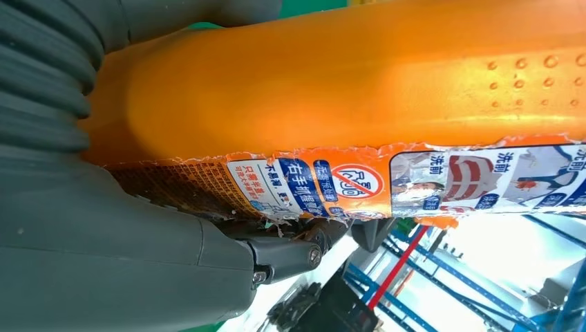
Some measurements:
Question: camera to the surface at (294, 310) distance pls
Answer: about 93.0 centimeters

